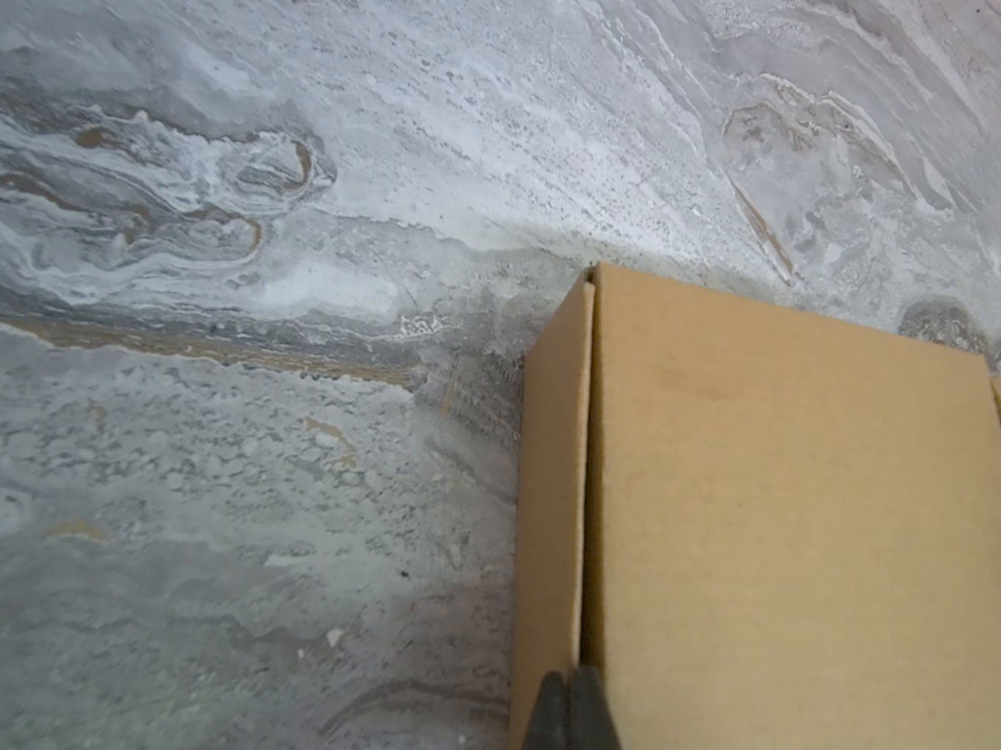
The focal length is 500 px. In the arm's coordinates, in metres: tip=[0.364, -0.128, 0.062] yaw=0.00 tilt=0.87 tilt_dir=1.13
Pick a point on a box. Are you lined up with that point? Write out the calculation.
Box: at (780, 532)
Going straight down, the gripper lands at: (490, 654)
Offset right in the picture ≈ 0.049 m
Offset up in the picture ≈ 0.028 m
Picture right, in the arm's axes = (cos(yaw), sin(yaw)) = (cos(0.00), sin(0.00)) = (1.000, 0.000)
Picture up, in the arm's axes = (-sin(yaw), cos(yaw)) = (0.000, 1.000)
Move = offset right * picture right + offset up * picture up = 0.049 * (1.000, 0.000) + 0.028 * (0.000, 1.000) = (0.049, 0.028) m
New position = tip + move = (0.364, -0.128) + (0.049, 0.028) = (0.413, -0.100) m
Distance to move = sqrt(0.049^2 + 0.028^2) = 0.056 m
Lined up (within 0.02 m)? 0.056 >= 0.02, so no
